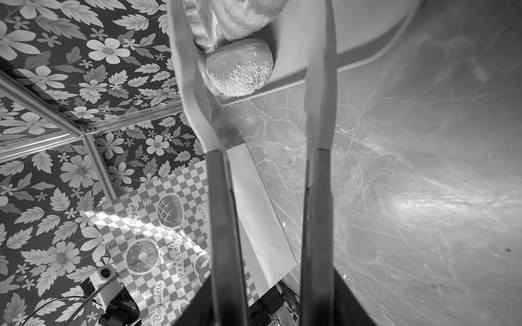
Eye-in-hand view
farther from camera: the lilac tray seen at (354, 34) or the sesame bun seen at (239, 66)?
The sesame bun.
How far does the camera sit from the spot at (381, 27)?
Approximately 118 mm.
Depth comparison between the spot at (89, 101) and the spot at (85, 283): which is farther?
The spot at (89, 101).
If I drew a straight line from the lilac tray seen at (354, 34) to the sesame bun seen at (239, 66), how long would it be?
Approximately 108 mm.
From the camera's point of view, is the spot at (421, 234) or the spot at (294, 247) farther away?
The spot at (294, 247).
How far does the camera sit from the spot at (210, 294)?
Approximately 67 mm.
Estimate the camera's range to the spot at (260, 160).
Approximately 365 mm.
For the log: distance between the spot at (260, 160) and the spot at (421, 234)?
Approximately 267 mm.
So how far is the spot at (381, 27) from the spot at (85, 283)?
Approximately 619 mm.
